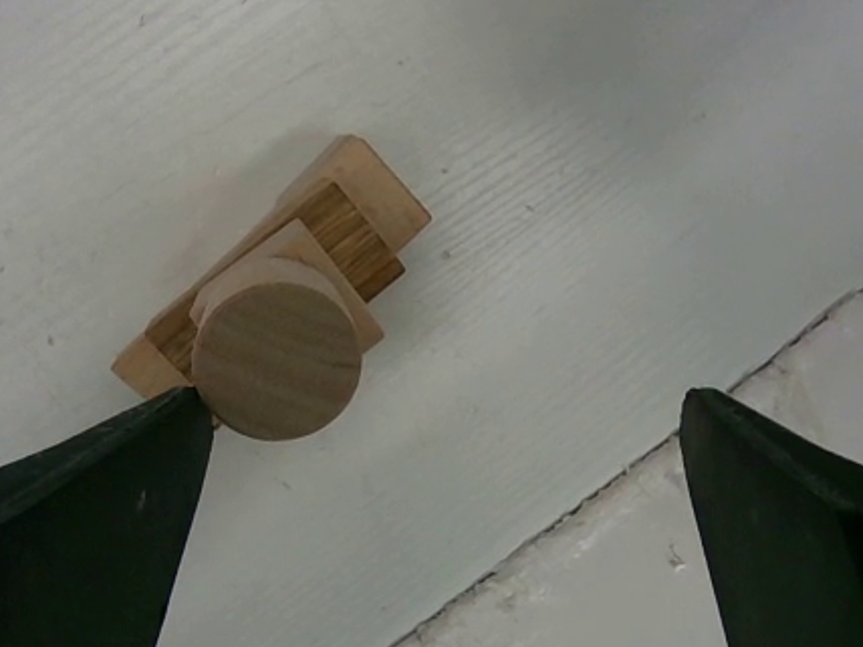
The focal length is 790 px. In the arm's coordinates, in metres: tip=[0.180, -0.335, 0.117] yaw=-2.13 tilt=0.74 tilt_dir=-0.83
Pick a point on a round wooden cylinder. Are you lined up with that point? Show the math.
Round wooden cylinder: pixel (277, 347)
Spot straight below the gripper: (367, 337)
Gap right in the image ≈ -0.029 m
Gap up in the image ≈ 0.020 m
Image right, in the arm's axes = (cos(yaw), sin(yaw)) = (cos(-2.13), sin(-2.13)) = (-0.531, -0.848)
Image up, in the arm's axes = (-sin(yaw), cos(yaw)) = (0.848, -0.531)
Move = gap right * image right + gap up * image up = -0.029 * (-0.531, -0.848) + 0.020 * (0.848, -0.531) = (0.032, 0.014) m
Target = tip + move = (0.180, -0.335) + (0.032, 0.014) = (0.212, -0.321) m
Distance to move = sqrt(0.032^2 + 0.014^2) = 0.035 m
Lined up (within 0.02 m)? 0.035 >= 0.02, so no
